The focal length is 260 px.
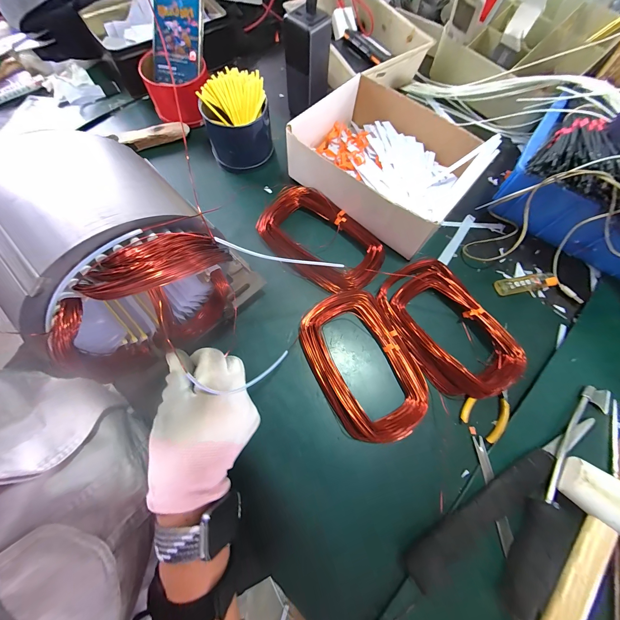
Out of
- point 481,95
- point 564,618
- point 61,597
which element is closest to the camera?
point 61,597

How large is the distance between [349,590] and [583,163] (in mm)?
533

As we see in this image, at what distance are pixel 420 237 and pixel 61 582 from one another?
44.1cm

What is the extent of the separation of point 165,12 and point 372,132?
0.369 metres

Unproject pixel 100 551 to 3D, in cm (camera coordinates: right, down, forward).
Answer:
(-16.4, 18.9, 20.5)

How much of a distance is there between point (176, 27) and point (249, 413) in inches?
22.90

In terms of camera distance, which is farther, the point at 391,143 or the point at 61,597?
the point at 391,143

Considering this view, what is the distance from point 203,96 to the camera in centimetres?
38.0

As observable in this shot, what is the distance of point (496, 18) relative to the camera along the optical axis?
1.470 feet

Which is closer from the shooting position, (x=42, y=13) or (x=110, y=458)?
(x=110, y=458)

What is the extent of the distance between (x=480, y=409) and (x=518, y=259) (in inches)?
9.25

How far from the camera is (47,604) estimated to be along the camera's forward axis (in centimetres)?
16.2

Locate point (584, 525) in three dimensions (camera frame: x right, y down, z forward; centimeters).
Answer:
(26.7, 20.9, 25.4)

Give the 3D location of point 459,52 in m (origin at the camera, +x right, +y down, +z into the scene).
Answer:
(0.264, -0.453, 0.461)

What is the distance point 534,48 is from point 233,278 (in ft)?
2.012

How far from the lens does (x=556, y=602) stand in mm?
235

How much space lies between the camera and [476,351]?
33.7cm

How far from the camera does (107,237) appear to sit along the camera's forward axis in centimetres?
15.6

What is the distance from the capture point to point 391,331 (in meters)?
0.331

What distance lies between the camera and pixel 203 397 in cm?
21.1

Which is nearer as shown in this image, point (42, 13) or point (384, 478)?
point (384, 478)

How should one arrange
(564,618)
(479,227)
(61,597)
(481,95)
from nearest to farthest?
(61,597) < (564,618) < (479,227) < (481,95)

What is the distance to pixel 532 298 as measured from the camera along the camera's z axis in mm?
373
